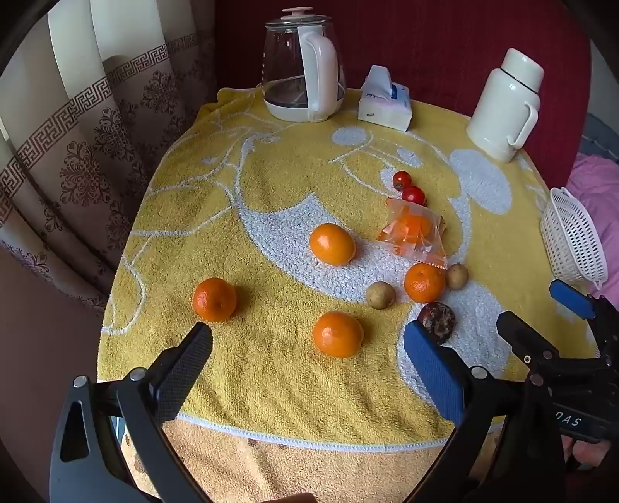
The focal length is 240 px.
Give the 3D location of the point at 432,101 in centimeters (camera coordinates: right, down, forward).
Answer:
(47.9, -58.2, 67.4)

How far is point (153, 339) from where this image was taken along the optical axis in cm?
18.5

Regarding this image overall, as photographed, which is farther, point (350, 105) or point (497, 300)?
point (350, 105)

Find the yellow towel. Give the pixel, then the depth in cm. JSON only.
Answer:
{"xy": [271, 194], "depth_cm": 28.2}

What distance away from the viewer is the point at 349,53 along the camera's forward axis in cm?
61.3

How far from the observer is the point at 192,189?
11.24 inches

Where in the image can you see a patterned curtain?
[77, 136]

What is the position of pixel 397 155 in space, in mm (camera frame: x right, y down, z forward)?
(134, -146, 310)

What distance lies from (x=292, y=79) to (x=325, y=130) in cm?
11.2

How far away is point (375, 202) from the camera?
0.28 metres

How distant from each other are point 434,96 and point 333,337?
93.7cm

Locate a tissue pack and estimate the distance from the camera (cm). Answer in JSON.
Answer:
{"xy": [385, 101], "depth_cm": 32.3}

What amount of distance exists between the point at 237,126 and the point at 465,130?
0.47 metres

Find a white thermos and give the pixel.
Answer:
(505,105)

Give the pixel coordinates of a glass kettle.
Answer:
(302, 74)

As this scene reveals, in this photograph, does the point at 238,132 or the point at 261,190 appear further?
the point at 238,132

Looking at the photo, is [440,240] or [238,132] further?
[238,132]

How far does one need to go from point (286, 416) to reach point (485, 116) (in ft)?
1.86

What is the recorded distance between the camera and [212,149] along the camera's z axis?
324mm

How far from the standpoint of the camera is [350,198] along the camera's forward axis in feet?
0.92

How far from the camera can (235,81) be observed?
764 millimetres

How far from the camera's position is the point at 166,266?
0.770ft
